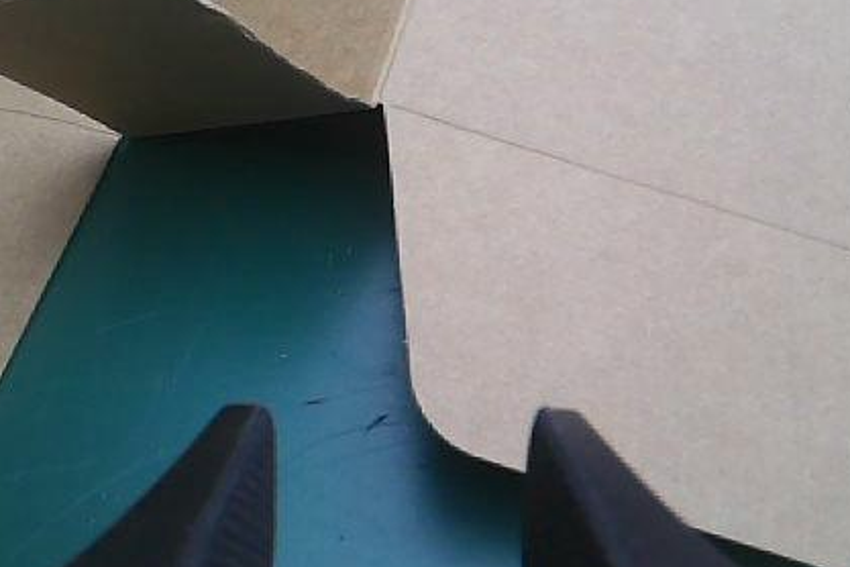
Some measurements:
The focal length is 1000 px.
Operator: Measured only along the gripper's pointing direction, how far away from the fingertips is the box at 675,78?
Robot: around 212 mm
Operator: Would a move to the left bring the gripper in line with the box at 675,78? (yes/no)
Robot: no
